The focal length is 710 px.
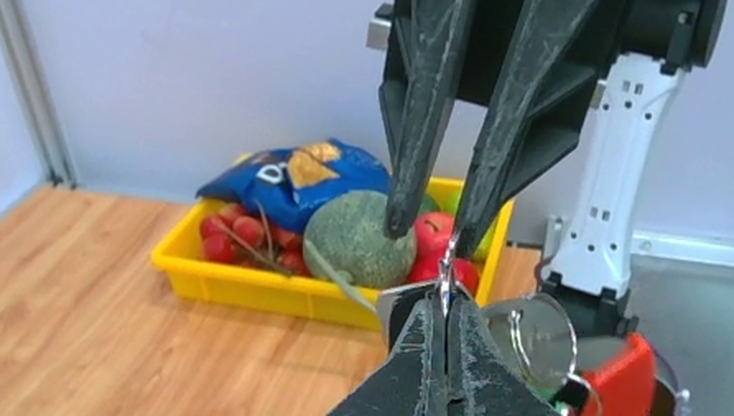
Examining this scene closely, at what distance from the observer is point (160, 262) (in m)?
0.796

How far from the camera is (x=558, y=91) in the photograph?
190 millimetres

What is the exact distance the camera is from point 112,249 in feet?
3.036

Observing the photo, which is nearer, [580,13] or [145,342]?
[580,13]

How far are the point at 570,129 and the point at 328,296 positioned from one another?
1.838 ft

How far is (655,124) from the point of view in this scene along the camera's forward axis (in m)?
0.541

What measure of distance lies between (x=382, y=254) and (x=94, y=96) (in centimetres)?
53.5

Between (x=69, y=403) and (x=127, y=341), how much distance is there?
91mm

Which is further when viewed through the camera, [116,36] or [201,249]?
[116,36]

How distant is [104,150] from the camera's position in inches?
42.76

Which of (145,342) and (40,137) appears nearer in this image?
(145,342)

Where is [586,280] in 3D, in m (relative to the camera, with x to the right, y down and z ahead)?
(0.184, 0.060, 0.576)

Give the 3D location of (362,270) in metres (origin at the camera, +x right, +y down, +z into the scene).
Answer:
(-0.002, 0.064, 0.729)

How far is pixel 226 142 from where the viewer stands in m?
1.015

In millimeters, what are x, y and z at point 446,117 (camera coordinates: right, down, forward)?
(21, -23, 185)

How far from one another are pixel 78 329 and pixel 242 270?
192mm

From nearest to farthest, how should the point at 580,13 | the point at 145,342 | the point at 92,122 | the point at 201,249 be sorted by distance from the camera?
the point at 580,13
the point at 145,342
the point at 201,249
the point at 92,122

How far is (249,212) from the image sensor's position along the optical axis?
2.799 ft

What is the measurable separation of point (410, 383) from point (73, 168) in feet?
3.659

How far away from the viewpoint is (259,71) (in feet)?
3.090

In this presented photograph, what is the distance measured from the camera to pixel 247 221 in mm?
829

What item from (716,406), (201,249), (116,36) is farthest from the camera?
(116,36)

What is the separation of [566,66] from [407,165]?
0.064m
